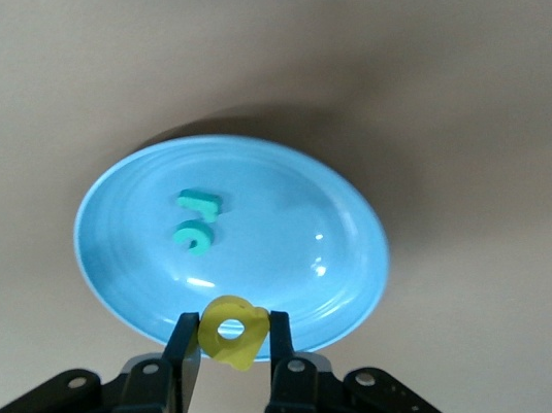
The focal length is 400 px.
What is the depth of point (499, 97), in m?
0.204
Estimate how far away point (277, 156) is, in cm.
21.2
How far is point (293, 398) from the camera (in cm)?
9.8
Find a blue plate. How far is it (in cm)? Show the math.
Location: (299, 248)
Edge pixels: (74, 233), (387, 249)
Size in the image = √((387 - 74)² + (249 - 233)²) = 313 px
True size ≈ 18.7 cm
Distance from the camera = focal length × true size / size in the image = 400 × 18.7 / 313 = 23.9 cm
